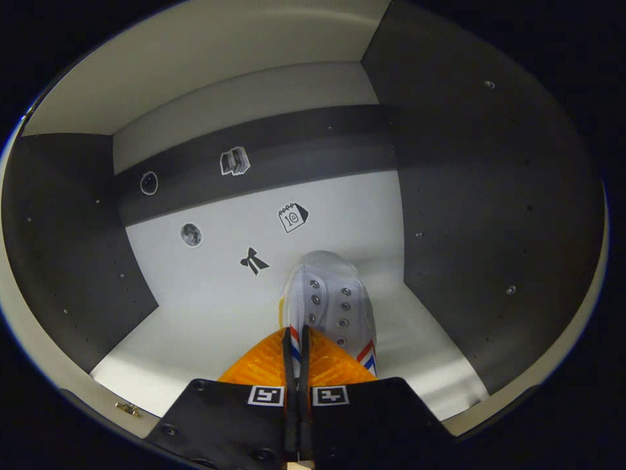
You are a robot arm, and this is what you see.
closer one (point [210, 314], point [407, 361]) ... point [407, 361]
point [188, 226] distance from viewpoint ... 28.8cm
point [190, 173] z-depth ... 26.6cm
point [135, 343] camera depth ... 20.7cm
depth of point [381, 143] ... 26.3cm
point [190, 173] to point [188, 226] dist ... 9.5cm
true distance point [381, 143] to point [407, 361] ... 31.4cm
